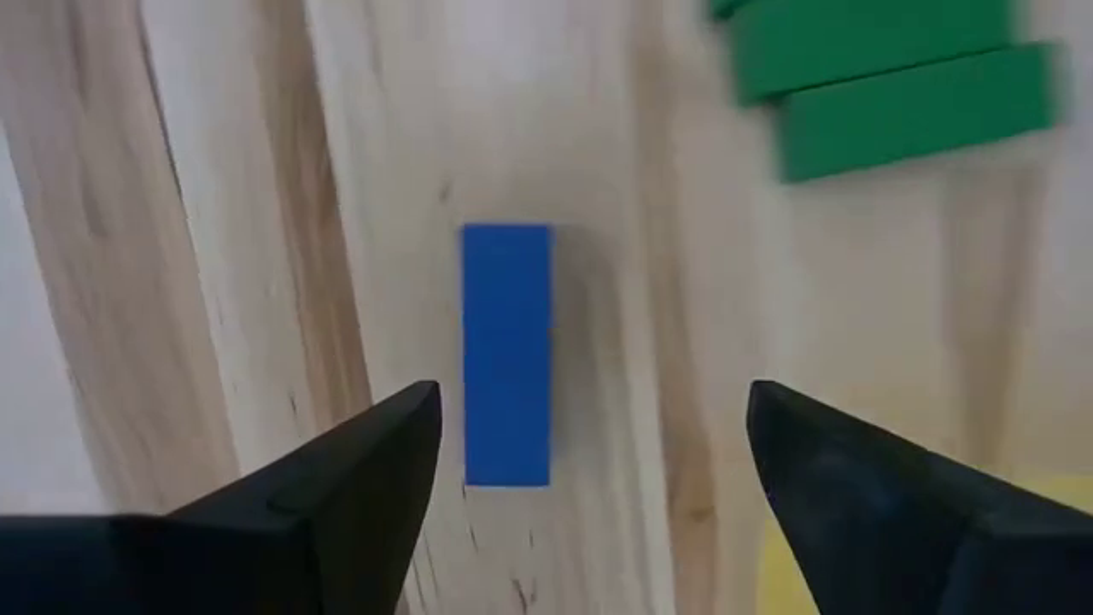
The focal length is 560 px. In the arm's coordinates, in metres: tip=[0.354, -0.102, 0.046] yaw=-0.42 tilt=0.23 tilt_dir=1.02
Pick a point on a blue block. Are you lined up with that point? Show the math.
Blue block: pixel (506, 248)
Going straight down, the gripper lands at: (578, 349)
Error right in the image: about -0.020 m
Error up in the image: about 0.032 m
Image right, in the arm's axes = (cos(yaw), sin(yaw)) = (cos(-0.42), sin(-0.42)) = (0.913, -0.408)
Image up, in the arm's axes = (-sin(yaw), cos(yaw)) = (0.408, 0.913)
Move = error right * image right + error up * image up = -0.020 * (0.913, -0.408) + 0.032 * (0.408, 0.913) = (-0.005, 0.037) m
Goal = tip + move = (0.354, -0.102) + (-0.005, 0.037) = (0.349, -0.065) m
Length of the move = sqrt((-0.005)^2 + 0.037^2) = 0.037 m
Lined up (within 0.02 m)? 0.037 >= 0.02, so no
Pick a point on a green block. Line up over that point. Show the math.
Green block: pixel (916, 111)
Going straight down, the gripper lands at: (578, 349)
Error right in the image: about 0.093 m
Error up in the image: about 0.068 m
Image right, in the arm's axes = (cos(yaw), sin(yaw)) = (cos(-0.42), sin(-0.42)) = (0.913, -0.408)
Image up, in the arm's axes = (-sin(yaw), cos(yaw)) = (0.408, 0.913)
Move = error right * image right + error up * image up = 0.093 * (0.913, -0.408) + 0.068 * (0.408, 0.913) = (0.113, 0.024) m
Goal = tip + move = (0.354, -0.102) + (0.113, 0.024) = (0.467, -0.078) m
Length of the move = sqrt(0.113^2 + 0.024^2) = 0.116 m
Lined up before moving (within 0.02 m)? 0.116 >= 0.02, so no
